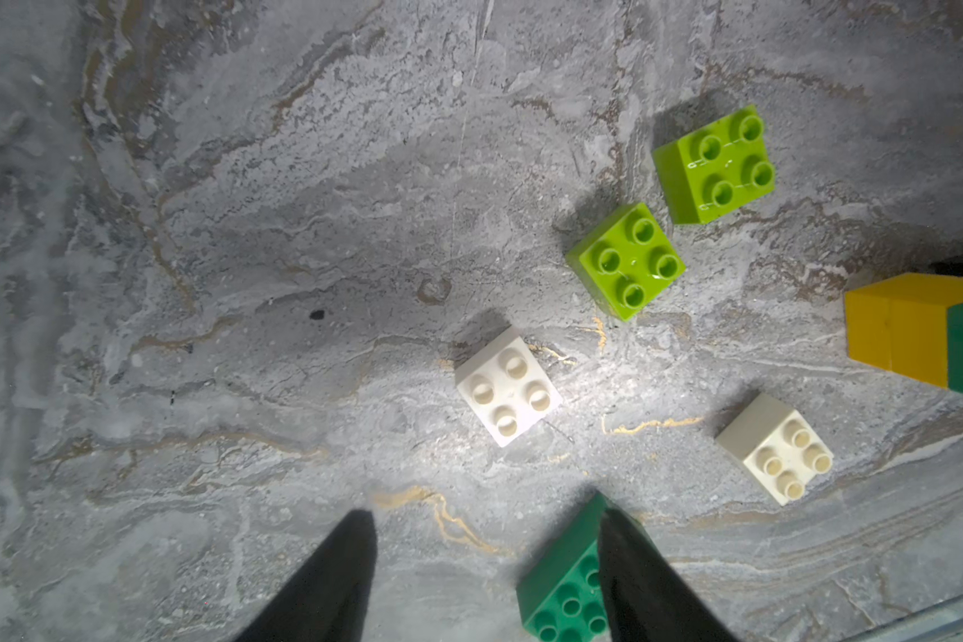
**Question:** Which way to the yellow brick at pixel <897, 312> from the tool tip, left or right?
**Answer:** Right, that's it.

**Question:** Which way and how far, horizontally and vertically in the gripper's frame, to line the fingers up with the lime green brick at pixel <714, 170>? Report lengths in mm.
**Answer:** It's 85 millimetres right and 72 millimetres up in the gripper's frame.

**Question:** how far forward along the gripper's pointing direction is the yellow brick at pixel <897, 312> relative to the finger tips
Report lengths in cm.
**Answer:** Estimated 8 centimetres.

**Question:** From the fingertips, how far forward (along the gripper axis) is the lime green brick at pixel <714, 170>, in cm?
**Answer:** Around 9 centimetres to go.

